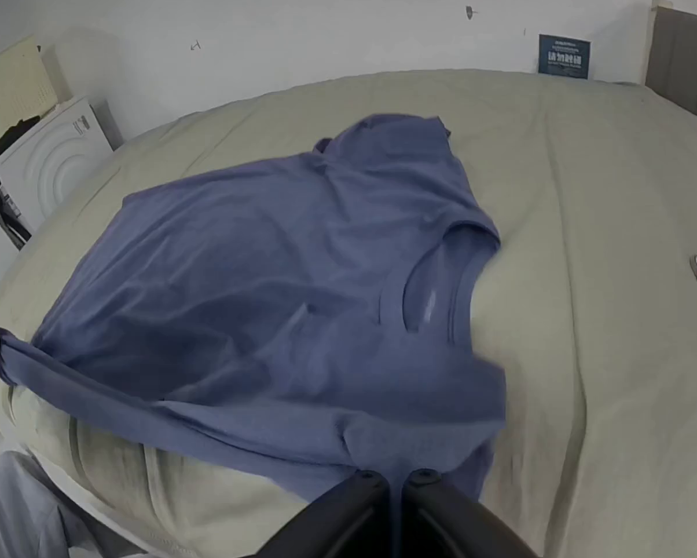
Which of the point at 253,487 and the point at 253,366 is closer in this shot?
the point at 253,487

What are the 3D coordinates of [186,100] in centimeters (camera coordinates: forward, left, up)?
(118.6, 70.8, 76.3)

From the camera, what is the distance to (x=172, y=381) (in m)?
0.25

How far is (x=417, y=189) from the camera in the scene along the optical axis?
13.65 inches

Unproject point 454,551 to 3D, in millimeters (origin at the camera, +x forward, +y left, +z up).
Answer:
(52, -21, -59)

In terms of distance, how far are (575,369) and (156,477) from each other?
0.33 m

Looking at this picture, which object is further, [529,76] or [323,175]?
[529,76]

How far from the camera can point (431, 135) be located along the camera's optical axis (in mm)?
399

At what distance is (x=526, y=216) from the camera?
11.81 inches

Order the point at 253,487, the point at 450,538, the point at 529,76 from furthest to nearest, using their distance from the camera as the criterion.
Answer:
the point at 529,76
the point at 253,487
the point at 450,538

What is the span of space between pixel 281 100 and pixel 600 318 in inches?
35.51

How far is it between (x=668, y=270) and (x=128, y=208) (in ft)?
2.65

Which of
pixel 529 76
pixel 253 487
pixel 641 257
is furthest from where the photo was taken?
pixel 529 76

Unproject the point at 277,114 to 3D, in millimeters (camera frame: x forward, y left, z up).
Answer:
(723, 179, 392)

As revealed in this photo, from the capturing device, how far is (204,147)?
2.256 ft

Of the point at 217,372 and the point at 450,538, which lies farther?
the point at 217,372

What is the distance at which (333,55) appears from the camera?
0.97m

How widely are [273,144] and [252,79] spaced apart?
2.506 feet

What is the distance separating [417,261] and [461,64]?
974 mm

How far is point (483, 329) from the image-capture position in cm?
22.9

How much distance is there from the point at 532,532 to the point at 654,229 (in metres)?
0.33

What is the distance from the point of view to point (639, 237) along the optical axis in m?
0.25

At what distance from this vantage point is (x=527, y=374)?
7.73 inches
